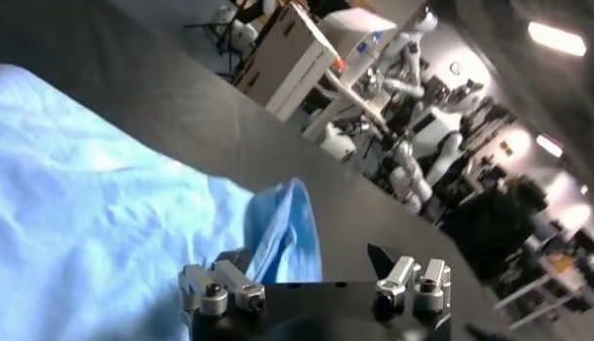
A string stretched from point (234, 100) to point (261, 334) would measure 41.1 cm.
The distance from point (200, 93) to point (334, 261) is 28.4 cm.
The camera sees point (182, 13) at a depth of 305.1 cm.
The distance from the camera to point (334, 261) is 40.0 cm.
